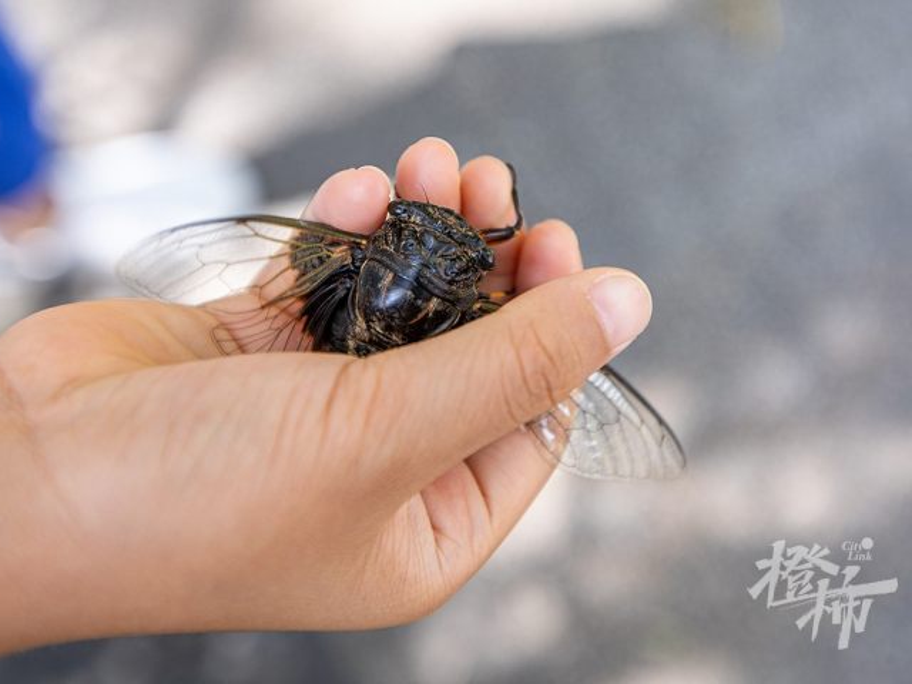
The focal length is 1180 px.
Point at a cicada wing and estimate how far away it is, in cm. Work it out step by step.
Pixel: (241, 274)
Edge pixels: (118, 274), (344, 265)
Apparent span = √((344 - 118)² + (274 - 265)²) = 226 px
Actual span ≈ 4.1 cm
Distance = focal length · actual span / apparent span = 1180 · 4.1 / 226 = 21.4 cm
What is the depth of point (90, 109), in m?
0.308
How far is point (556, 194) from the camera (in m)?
0.305
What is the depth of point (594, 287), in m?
0.174
